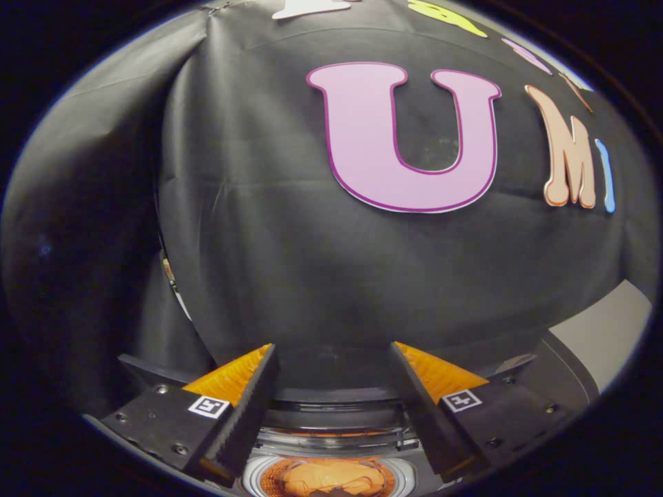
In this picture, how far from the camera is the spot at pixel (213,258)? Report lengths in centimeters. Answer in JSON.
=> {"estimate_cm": 31.5}
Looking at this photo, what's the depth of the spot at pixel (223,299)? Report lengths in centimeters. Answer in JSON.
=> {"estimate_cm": 33.7}
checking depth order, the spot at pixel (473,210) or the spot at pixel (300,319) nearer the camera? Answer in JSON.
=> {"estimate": "spot at pixel (473,210)"}
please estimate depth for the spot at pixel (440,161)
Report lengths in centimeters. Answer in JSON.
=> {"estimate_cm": 29.3}
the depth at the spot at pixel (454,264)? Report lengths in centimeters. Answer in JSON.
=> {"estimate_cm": 34.2}
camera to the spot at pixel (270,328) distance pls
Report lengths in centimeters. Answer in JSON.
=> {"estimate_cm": 37.5}
